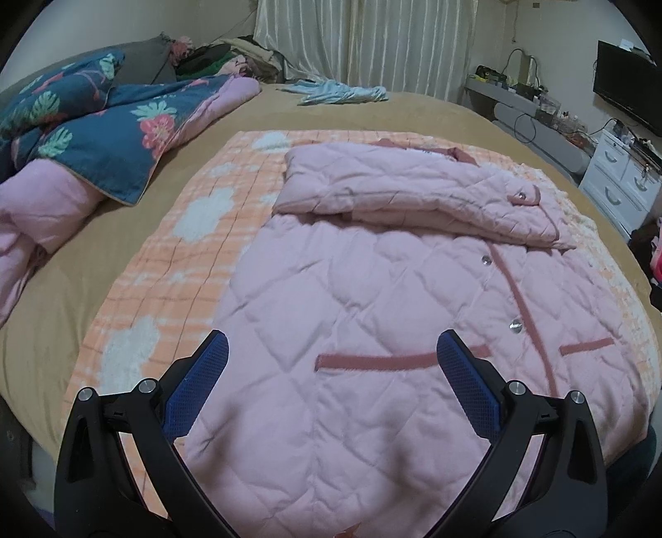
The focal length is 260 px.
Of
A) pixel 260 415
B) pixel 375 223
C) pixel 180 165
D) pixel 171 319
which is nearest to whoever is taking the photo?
pixel 260 415

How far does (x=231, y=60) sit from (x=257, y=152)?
162.2 cm

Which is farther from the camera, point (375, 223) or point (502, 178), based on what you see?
point (502, 178)

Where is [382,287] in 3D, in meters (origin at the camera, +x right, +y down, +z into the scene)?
(0.047, 0.021, 0.226)

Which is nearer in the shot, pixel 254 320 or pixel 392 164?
pixel 254 320

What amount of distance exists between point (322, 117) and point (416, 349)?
79.5 centimetres

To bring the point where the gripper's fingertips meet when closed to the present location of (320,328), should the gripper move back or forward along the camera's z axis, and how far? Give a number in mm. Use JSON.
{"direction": "forward", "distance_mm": 64}

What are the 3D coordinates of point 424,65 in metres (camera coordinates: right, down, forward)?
(0.978, -2.067, 1.919)

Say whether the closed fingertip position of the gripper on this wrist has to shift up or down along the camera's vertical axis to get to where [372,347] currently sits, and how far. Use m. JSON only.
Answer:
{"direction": "down", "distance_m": 0.028}

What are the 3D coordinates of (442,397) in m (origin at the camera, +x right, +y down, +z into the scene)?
(0.078, 0.094, 0.149)

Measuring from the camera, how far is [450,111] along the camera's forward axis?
41.77 inches

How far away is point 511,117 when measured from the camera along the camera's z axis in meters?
1.47

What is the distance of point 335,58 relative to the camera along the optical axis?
1.93m

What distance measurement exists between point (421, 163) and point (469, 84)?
2805mm

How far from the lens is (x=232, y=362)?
167 millimetres

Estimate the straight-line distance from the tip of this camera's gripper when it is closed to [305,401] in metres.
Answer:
0.07

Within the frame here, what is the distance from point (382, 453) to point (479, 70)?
3.30 meters

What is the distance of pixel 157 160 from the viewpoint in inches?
17.78

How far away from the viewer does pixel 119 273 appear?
27.5 cm

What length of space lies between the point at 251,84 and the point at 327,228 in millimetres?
1260

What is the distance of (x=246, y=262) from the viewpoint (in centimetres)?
24.0

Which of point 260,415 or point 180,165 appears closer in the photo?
point 260,415

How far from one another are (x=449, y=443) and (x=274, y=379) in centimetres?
13.1

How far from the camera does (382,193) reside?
280 mm

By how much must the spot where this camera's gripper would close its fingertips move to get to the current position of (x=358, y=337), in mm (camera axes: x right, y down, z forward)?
(22, 22, 60)

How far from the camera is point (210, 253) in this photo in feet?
0.98

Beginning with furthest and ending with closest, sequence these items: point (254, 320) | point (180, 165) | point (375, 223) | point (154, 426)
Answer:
point (180, 165), point (375, 223), point (254, 320), point (154, 426)
